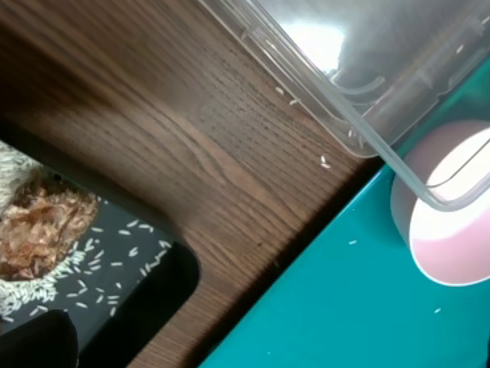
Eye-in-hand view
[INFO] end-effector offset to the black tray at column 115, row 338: Left 10.7 centimeters, down 13.8 centimeters, forward 13.2 centimeters.
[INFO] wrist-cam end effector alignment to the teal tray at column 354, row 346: Right 6.1 centimeters, down 21.8 centimeters.
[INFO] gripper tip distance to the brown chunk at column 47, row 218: 17.1 centimeters.
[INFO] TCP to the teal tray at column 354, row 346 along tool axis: 20.1 centimeters.
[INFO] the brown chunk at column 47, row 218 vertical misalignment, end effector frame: Down 4.0 centimeters.
